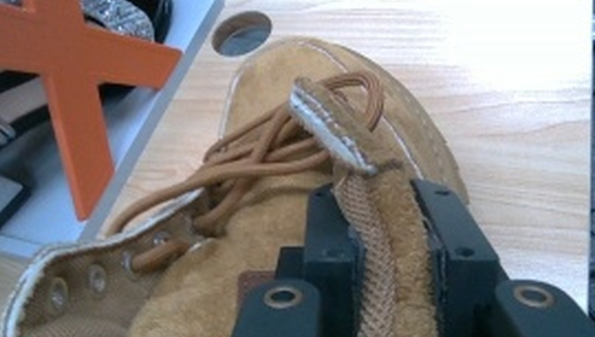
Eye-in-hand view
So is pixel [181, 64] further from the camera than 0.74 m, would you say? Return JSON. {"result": false}
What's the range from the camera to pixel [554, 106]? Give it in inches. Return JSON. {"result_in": 10.8}
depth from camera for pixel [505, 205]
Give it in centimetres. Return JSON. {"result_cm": 25.0}
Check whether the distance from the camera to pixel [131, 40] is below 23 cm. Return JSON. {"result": false}
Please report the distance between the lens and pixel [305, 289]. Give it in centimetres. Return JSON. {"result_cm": 7.4}
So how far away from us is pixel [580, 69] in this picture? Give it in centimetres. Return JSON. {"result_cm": 28.2}
